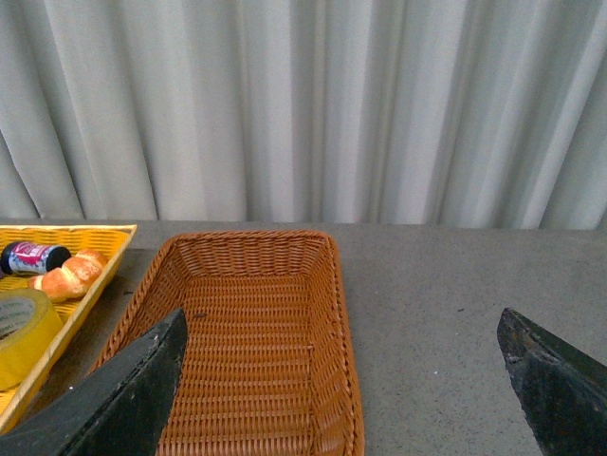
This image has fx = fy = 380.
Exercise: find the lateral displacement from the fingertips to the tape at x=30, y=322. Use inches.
left by 11.7
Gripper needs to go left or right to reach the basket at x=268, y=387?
left
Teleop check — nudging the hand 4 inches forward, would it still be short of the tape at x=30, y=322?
yes
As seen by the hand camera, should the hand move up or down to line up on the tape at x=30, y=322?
down
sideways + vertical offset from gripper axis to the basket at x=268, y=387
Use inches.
left by 1.8; down by 10.4
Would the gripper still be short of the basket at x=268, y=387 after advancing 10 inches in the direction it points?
no
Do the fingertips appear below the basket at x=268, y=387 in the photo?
no
